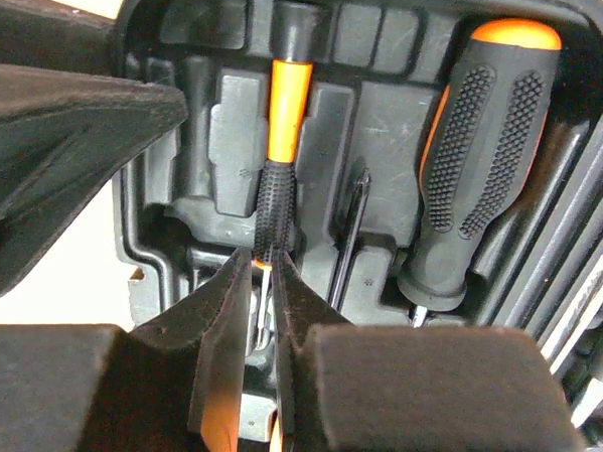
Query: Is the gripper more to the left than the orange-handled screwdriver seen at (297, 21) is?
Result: Yes.
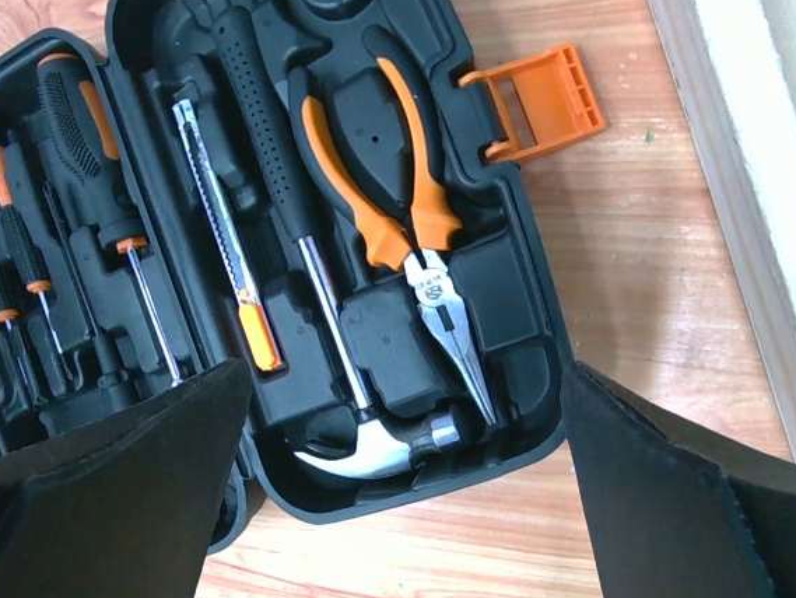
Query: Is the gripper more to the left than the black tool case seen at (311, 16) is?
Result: No.
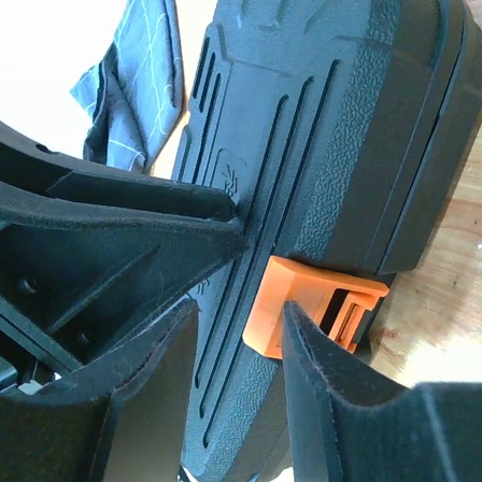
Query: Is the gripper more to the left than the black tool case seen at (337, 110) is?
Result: Yes.
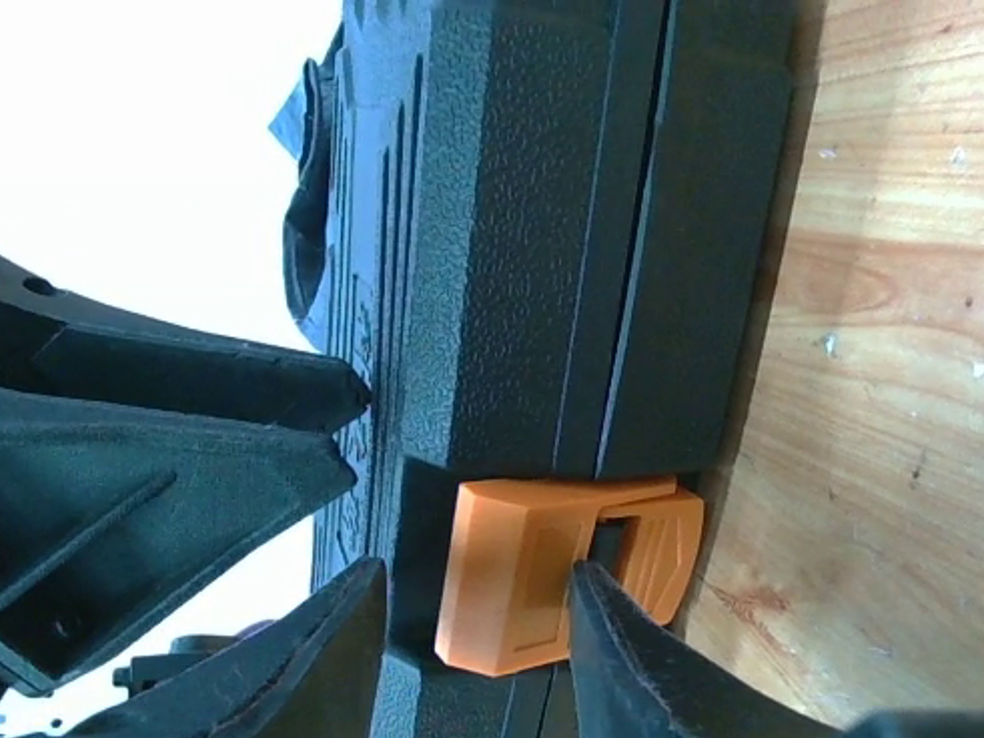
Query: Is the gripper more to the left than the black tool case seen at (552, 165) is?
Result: Yes.
